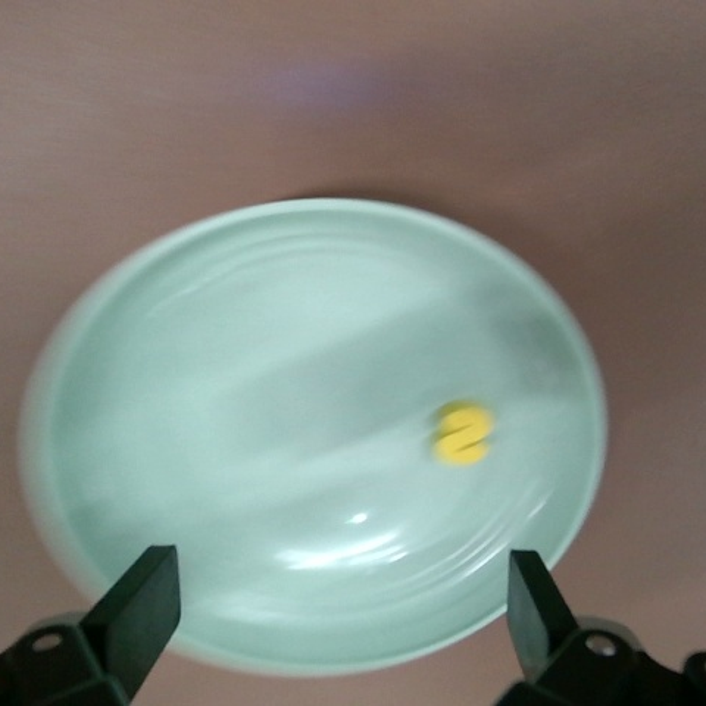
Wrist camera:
**Question:** Along the direction of approach, how far does the green plate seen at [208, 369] lie ahead of the tips? Roughly is fine.
**Answer:** 4cm

**Question:** In the image from the wrist camera, what shift lines the gripper up on the green plate? Roughly is fine.
**Answer:** left 5cm / up 5cm

